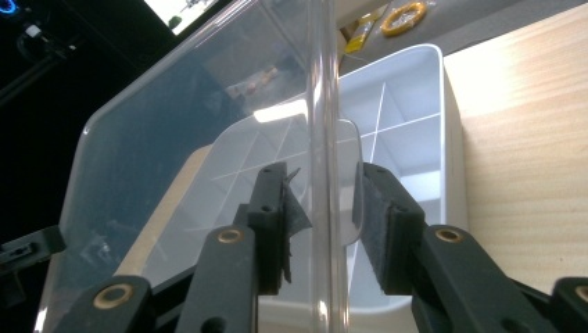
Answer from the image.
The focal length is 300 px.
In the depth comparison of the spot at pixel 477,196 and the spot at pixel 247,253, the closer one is the spot at pixel 247,253.
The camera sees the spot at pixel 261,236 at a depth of 7.6 centimetres.
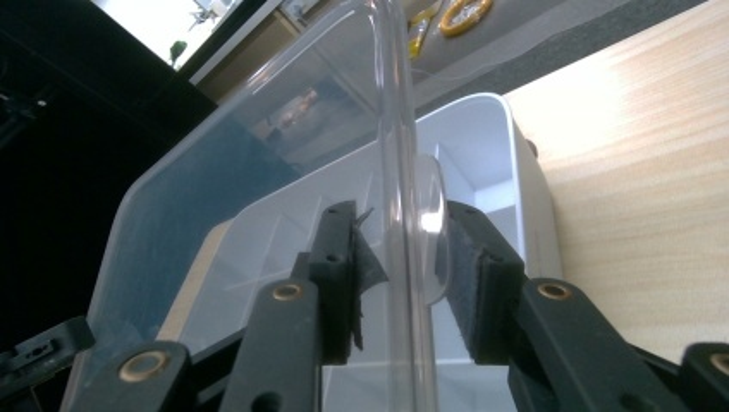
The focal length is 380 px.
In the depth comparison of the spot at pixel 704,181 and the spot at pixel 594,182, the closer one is the spot at pixel 704,181.
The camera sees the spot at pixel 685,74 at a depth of 22.7 centimetres.
